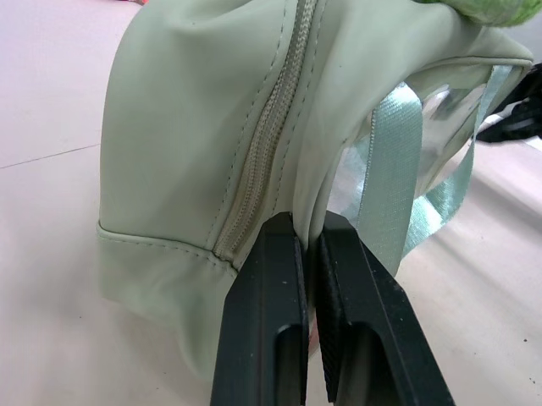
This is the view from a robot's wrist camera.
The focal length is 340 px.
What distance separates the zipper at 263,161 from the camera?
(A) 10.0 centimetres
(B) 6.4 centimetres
(A) 10.0 centimetres
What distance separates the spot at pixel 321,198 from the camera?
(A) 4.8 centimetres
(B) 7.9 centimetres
(B) 7.9 centimetres
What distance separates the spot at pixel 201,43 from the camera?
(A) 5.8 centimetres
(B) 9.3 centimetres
(B) 9.3 centimetres
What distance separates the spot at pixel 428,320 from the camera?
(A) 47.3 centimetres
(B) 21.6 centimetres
(B) 21.6 centimetres
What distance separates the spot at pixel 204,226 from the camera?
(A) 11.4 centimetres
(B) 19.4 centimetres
(A) 11.4 centimetres
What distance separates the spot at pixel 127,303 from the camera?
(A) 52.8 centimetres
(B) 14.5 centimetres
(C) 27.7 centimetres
(B) 14.5 centimetres
